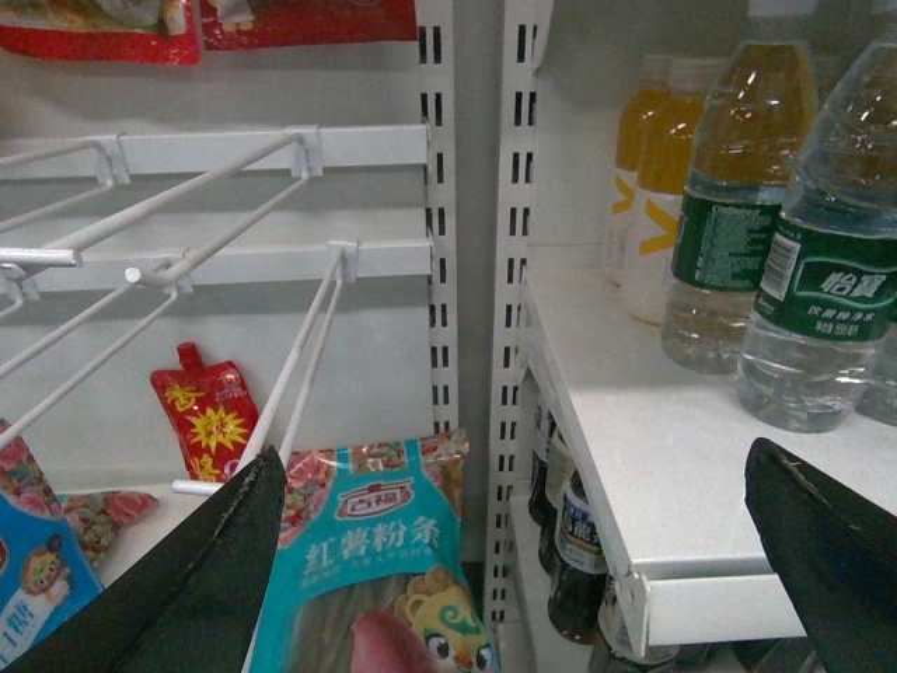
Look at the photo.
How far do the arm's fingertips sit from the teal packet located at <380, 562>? 41.1cm.
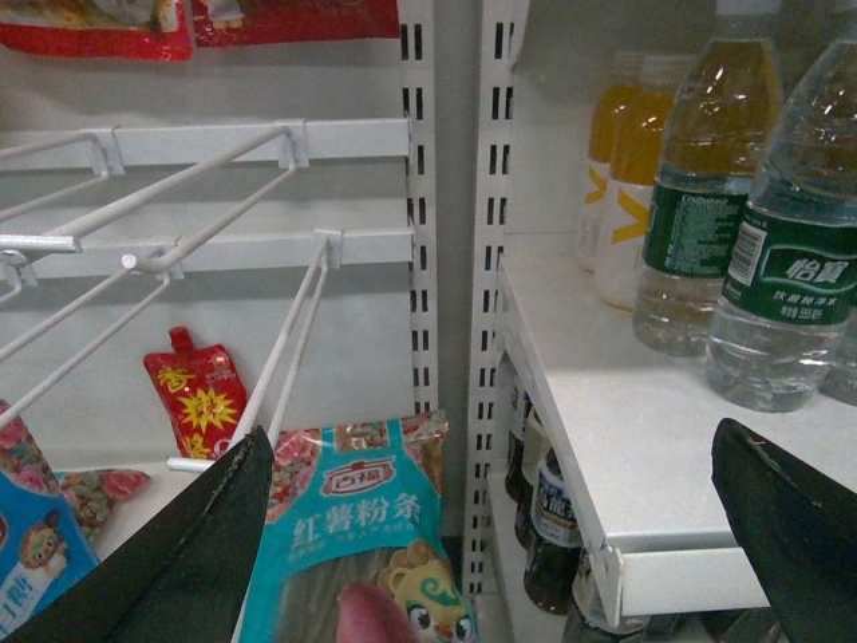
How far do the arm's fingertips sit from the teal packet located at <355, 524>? 42.3cm.
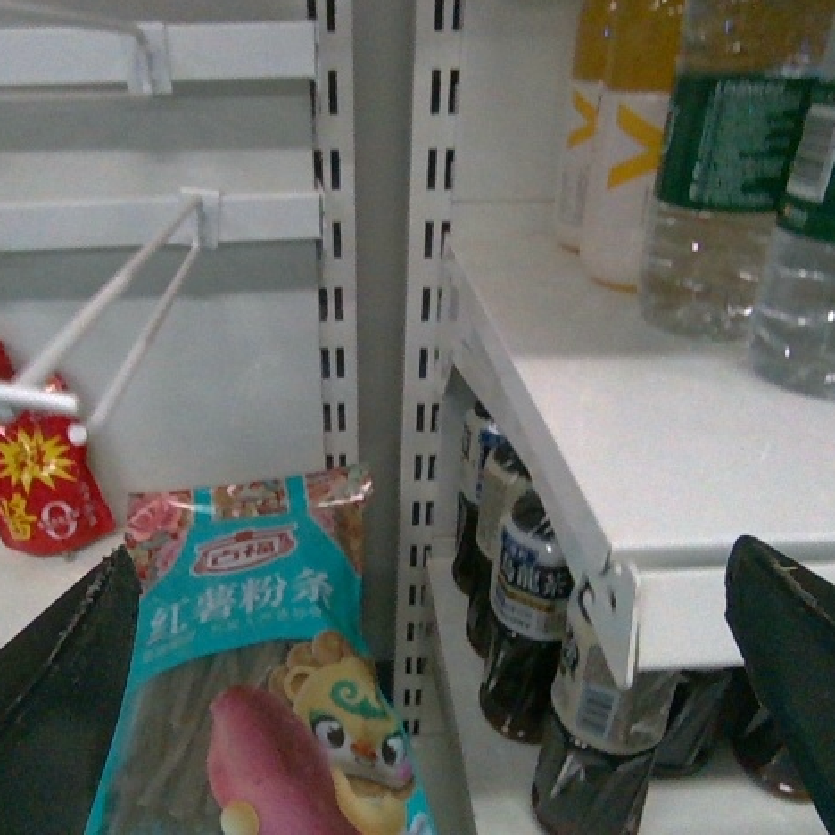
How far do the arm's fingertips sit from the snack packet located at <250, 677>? 33.5cm.
